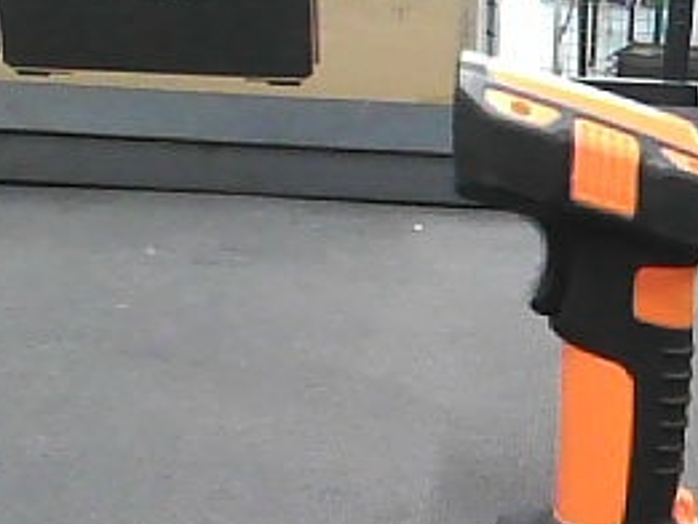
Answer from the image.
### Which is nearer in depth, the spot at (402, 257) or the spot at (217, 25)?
the spot at (402, 257)

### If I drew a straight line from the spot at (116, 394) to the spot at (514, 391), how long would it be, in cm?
roughly 19.1 centimetres

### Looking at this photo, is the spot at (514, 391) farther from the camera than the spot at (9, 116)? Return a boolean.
false

